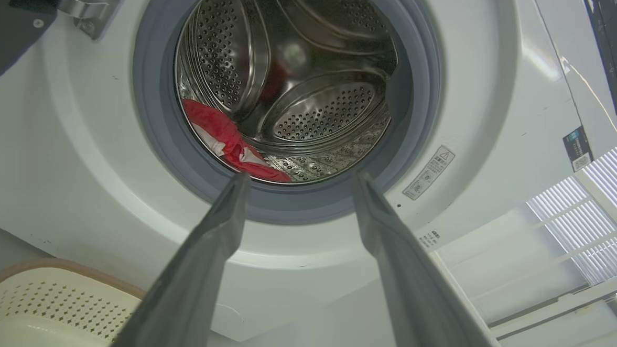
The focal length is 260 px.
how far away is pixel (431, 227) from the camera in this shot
Somewhere near 37.7 cm.
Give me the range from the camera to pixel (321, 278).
Maybe 44.4 cm.
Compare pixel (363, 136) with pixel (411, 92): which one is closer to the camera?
Looks like pixel (411, 92).
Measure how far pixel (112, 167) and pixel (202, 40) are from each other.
Estimated: 41.6 cm.
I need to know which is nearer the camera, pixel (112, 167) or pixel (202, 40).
It's pixel (112, 167).
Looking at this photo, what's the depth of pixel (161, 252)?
About 40.3 cm from the camera.
